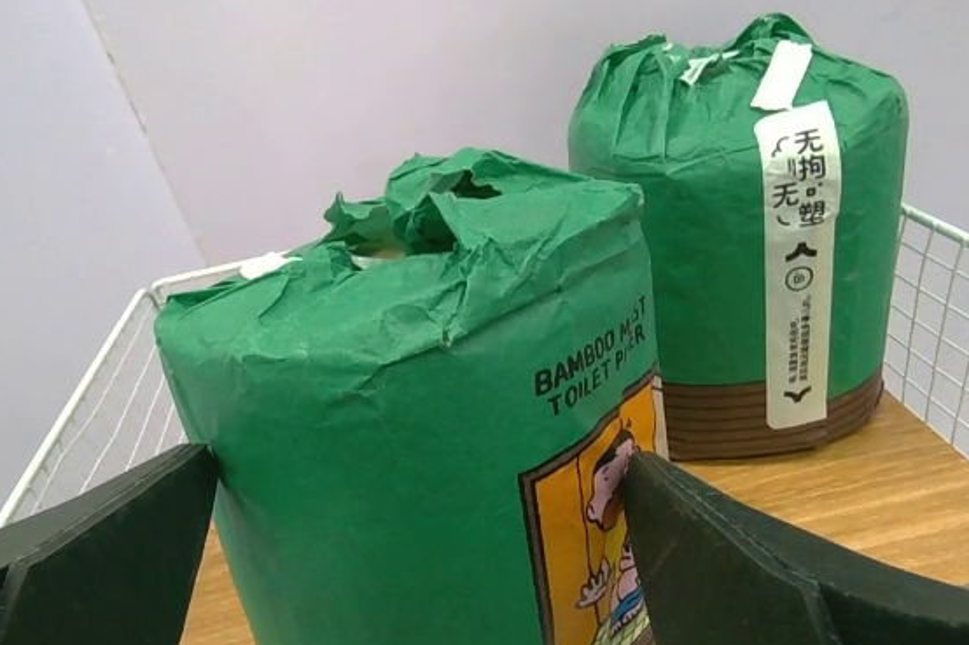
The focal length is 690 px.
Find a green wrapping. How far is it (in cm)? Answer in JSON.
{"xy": [425, 418], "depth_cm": 11.4}
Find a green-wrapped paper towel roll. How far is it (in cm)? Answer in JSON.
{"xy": [763, 140], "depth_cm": 18.8}
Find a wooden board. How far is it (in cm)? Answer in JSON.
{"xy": [887, 490], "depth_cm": 22.0}
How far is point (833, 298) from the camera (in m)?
0.206
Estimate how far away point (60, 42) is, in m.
0.461
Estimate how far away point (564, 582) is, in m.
0.137
